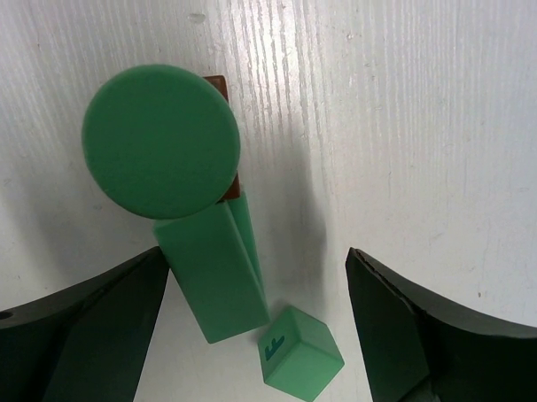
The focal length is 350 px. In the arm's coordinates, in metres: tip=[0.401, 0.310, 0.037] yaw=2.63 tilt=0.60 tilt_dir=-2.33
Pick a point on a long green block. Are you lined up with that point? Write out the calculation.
Long green block: at (217, 278)
Going straight down, the gripper lands at: (256, 256)
Error right in the image ≈ -0.017 m
Error up in the image ≈ -0.006 m
Image right, in the arm's axes = (cos(yaw), sin(yaw)) = (cos(2.63), sin(2.63)) = (-0.872, 0.490)
Image up, in the arm's axes = (-sin(yaw), cos(yaw)) = (-0.490, -0.872)
Move = error right × image right + error up × image up = -0.017 × (-0.872, 0.490) + (-0.006) × (-0.490, -0.872) = (0.018, -0.003) m
New position = tip + move = (0.401, 0.310) + (0.018, -0.003) = (0.419, 0.307) m
Distance to move = √(0.018² + (-0.003)²) = 0.018 m
Lined up (within 0.02 m)? 0.018 < 0.02, so yes
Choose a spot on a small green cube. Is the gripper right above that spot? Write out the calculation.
Small green cube: at (301, 352)
Going straight down, the gripper lands at: (256, 256)
Error right in the image ≈ 0.020 m
Error up in the image ≈ -0.048 m
Image right, in the arm's axes = (cos(yaw), sin(yaw)) = (cos(2.63), sin(2.63)) = (-0.872, 0.490)
Image up, in the arm's axes = (-sin(yaw), cos(yaw)) = (-0.490, -0.872)
Move = error right × image right + error up × image up = 0.020 × (-0.872, 0.490) + (-0.048) × (-0.490, -0.872) = (0.006, 0.052) m
New position = tip + move = (0.401, 0.310) + (0.006, 0.052) = (0.407, 0.362) m
Distance to move = √(0.006² + 0.052²) = 0.052 m
Lined up (within 0.02 m)? 0.052 ≥ 0.02, so no
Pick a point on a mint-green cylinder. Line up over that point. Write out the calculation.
Mint-green cylinder: at (160, 140)
Going straight down, the gripper lands at: (256, 256)
Error right in the image ≈ -0.026 m
Error up in the image ≈ 0.054 m
Image right, in the arm's axes = (cos(yaw), sin(yaw)) = (cos(2.63), sin(2.63)) = (-0.872, 0.490)
Image up, in the arm's axes = (-sin(yaw), cos(yaw)) = (-0.490, -0.872)
Move = error right × image right + error up × image up = -0.026 × (-0.872, 0.490) + 0.054 × (-0.490, -0.872) = (-0.004, -0.060) m
New position = tip + move = (0.401, 0.310) + (-0.004, -0.060) = (0.397, 0.250) m
Distance to move = √((-0.004)² + (-0.060)²) = 0.060 m
Lined up before moving (within 0.02 m)? 0.060 ≥ 0.02, so no
